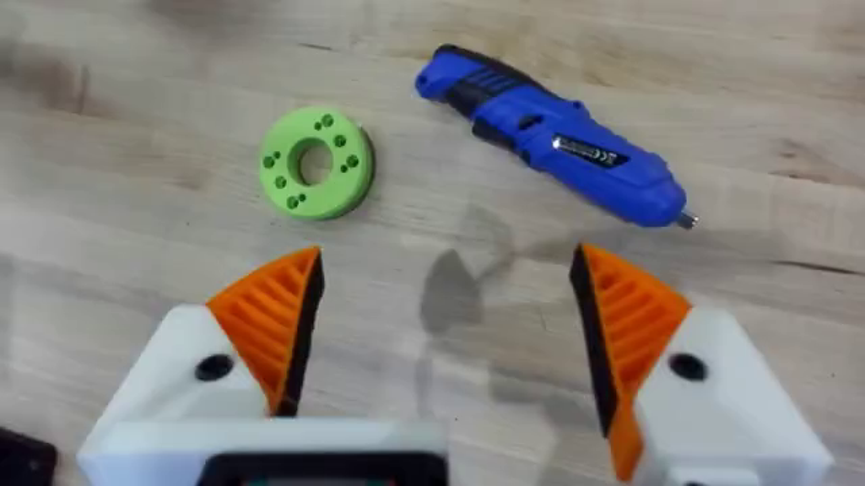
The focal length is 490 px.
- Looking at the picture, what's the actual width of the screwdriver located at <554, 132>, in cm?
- About 5.5 cm.
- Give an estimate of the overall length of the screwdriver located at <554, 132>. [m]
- About 0.203 m.
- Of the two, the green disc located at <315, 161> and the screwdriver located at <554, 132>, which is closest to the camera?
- The screwdriver.
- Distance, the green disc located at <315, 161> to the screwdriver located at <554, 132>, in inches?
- About 7.5 in.
